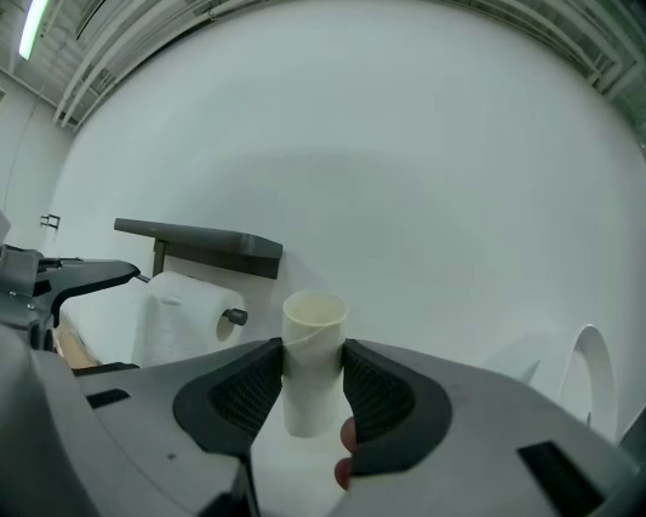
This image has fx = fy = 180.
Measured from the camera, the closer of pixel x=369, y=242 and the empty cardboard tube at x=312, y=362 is the empty cardboard tube at x=312, y=362.
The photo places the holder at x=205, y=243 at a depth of one hundred sixty-four millimetres.
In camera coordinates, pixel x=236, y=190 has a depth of two hundred eighty-two millimetres.
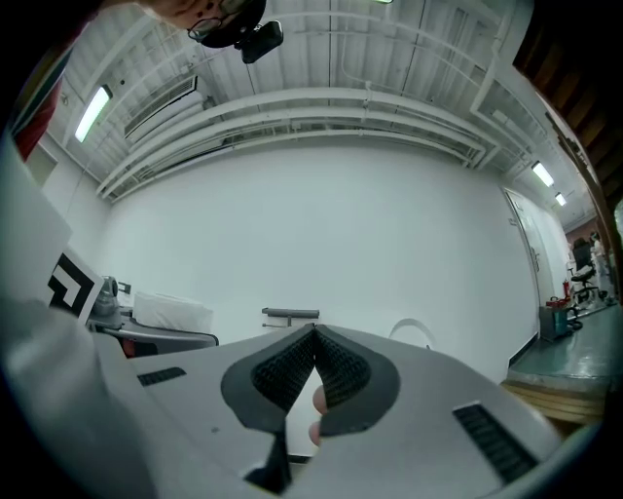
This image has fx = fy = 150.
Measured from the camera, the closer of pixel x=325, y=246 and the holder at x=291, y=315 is the holder at x=291, y=315.
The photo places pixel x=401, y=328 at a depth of seven hundred thirteen millimetres.
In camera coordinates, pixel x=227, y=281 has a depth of eight hundred ninety-two millimetres.
